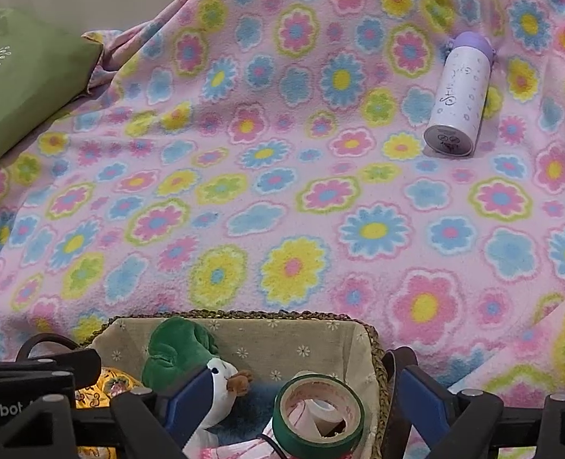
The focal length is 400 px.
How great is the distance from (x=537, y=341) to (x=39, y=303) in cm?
45.3

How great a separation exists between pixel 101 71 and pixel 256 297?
1.910 ft

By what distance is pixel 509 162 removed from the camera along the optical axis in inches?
16.58

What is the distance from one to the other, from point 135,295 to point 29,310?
0.142 m

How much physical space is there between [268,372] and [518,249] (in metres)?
0.233

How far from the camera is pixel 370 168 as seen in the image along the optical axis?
458mm

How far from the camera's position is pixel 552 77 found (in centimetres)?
38.5

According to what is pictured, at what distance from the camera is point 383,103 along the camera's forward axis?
1.739 ft

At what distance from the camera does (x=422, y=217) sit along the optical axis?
1.196 feet

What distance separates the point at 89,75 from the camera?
2.155 ft

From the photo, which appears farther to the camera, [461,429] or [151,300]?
[151,300]

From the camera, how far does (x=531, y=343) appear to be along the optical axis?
0.229 meters

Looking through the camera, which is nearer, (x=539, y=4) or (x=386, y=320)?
(x=386, y=320)

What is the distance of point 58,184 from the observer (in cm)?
54.1

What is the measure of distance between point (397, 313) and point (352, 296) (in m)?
0.038

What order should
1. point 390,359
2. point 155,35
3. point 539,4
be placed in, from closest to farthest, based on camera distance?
point 390,359
point 539,4
point 155,35

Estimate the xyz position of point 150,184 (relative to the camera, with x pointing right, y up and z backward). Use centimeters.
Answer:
(-17.1, 6.0, -50.5)

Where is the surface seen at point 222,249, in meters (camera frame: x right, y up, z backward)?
(-0.053, -0.017, -0.357)

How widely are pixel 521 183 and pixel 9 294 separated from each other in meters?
0.593

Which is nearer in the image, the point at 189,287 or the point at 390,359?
the point at 390,359

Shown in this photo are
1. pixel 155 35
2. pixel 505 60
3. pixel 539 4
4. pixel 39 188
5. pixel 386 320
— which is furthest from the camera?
pixel 155 35

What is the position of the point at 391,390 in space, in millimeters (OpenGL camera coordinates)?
(61, -90, -211)

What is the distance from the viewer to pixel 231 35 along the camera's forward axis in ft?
1.893
